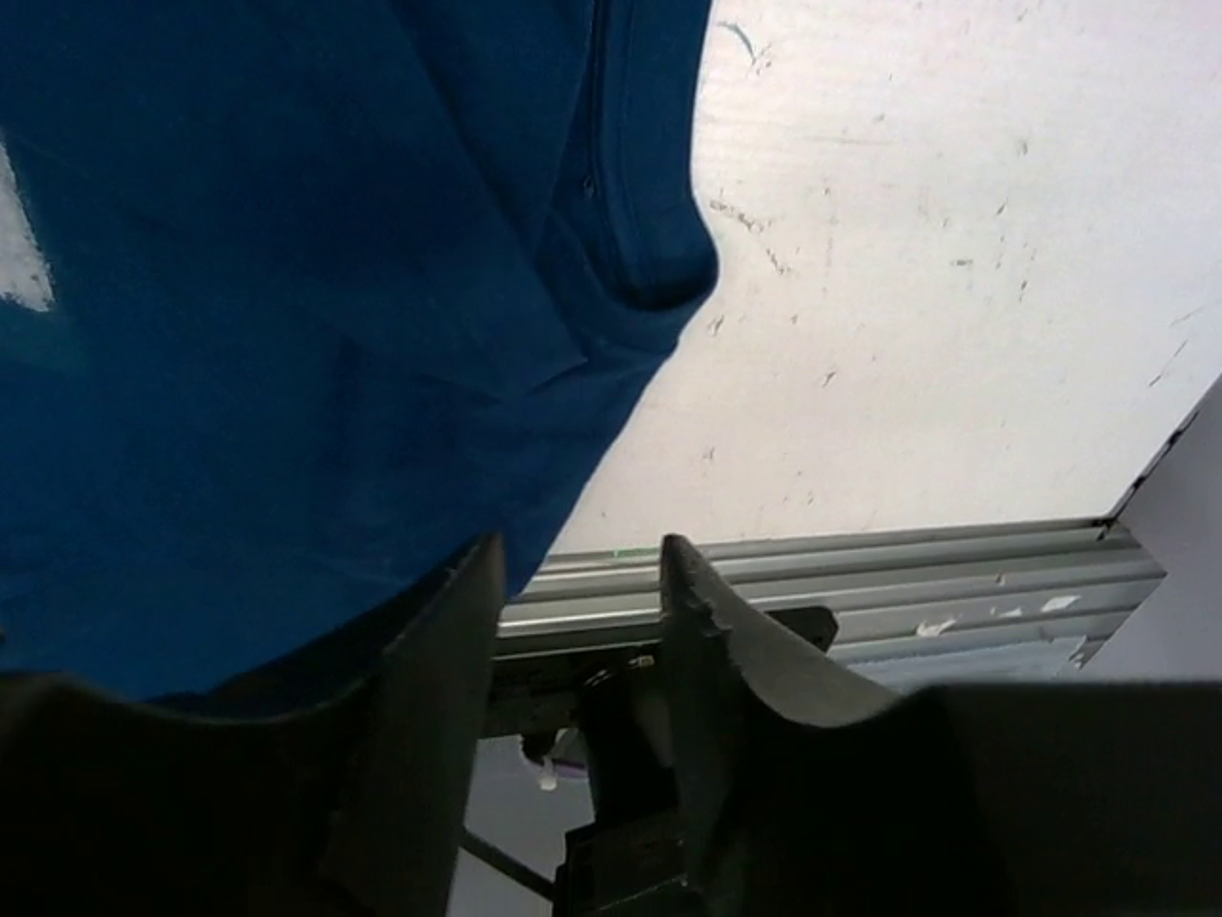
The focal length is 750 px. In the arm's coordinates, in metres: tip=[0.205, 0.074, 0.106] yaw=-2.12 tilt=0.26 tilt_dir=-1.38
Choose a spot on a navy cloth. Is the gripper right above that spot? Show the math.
Navy cloth: pixel (379, 249)
Going straight down, the gripper lands at: (533, 339)
Offset right in the picture ≈ -0.037 m
Offset up in the picture ≈ 0.029 m
Picture right, in the arm's axes = (cos(yaw), sin(yaw)) = (cos(-2.12), sin(-2.12)) = (-0.522, -0.853)
Picture up, in the arm's axes = (-sin(yaw), cos(yaw)) = (0.853, -0.522)
Move = offset right × picture right + offset up × picture up = -0.037 × (-0.522, -0.853) + 0.029 × (0.853, -0.522) = (0.044, 0.016) m
Target = tip + move = (0.205, 0.074) + (0.044, 0.016) = (0.249, 0.090) m
Length of the move = √(0.044² + 0.016²) = 0.047 m
Lined up (within 0.02 m)? 0.047 ≥ 0.02, so no
